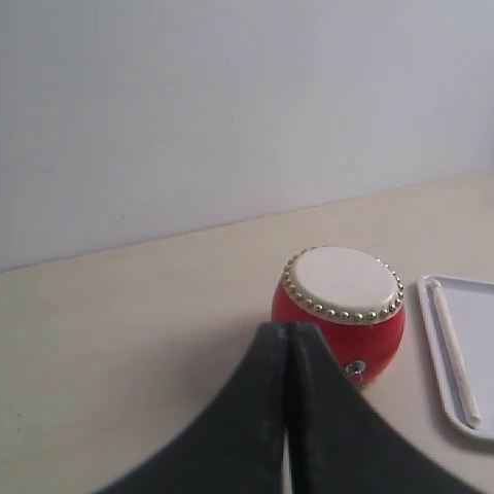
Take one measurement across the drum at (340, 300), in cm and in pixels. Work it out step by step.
Physical size ≈ 13.4 cm
Edge pixels: (289, 261), (399, 345)
Size in the image = √((399 − 289)² + (345 − 261)²) = 138 px
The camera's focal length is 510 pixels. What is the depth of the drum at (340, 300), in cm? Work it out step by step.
Depth = focal length × physical size / size in the image = 510 × 13.4 / 138 = 49.5 cm
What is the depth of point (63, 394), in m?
0.478
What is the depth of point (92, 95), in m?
0.552
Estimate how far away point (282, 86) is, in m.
0.679
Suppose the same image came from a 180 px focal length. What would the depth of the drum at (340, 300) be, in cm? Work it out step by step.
Depth = focal length × physical size / size in the image = 180 × 13.4 / 138 = 17.5 cm
